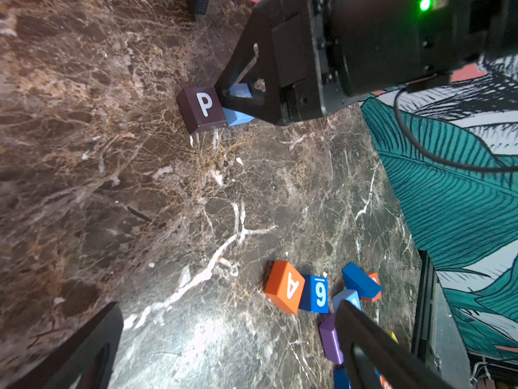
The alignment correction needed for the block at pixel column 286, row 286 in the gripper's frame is 4.9 centimeters to the right and 6.1 centimeters down.
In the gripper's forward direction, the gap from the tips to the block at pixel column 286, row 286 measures 6.5 centimeters.
